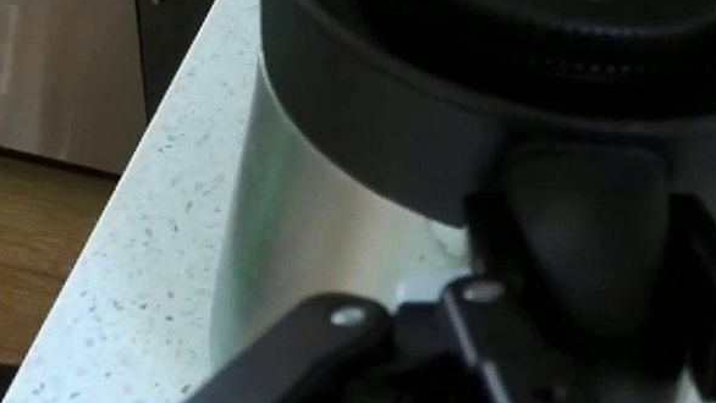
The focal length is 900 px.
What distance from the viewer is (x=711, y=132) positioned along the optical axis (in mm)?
146

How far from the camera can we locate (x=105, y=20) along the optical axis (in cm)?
119.1

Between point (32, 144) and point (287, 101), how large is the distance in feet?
4.453

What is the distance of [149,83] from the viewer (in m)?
1.268

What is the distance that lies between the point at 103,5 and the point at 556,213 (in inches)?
44.08

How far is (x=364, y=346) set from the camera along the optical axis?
0.379 feet

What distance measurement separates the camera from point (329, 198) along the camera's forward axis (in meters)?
0.183

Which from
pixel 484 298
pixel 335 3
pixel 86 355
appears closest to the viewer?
pixel 484 298

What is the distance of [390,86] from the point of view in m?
0.153

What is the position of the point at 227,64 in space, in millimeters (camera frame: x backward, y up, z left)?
(-454, 70, 65)

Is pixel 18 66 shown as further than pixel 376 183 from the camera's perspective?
Yes

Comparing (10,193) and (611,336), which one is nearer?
(611,336)

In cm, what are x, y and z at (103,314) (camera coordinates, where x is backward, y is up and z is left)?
(-35.3, -4.3, 9.7)

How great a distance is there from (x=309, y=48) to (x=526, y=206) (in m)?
0.049

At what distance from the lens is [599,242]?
0.142 m

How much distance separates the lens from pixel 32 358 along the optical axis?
1.109 ft

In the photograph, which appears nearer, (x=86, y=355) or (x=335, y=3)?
(x=335, y=3)

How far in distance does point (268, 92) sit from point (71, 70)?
1172 millimetres

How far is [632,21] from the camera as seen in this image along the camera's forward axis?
15.3cm

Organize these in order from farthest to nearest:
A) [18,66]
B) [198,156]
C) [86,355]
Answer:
1. [18,66]
2. [198,156]
3. [86,355]

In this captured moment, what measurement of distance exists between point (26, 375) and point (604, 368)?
25.3 cm

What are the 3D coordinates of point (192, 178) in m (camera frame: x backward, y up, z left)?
(-0.402, 0.010, 0.073)
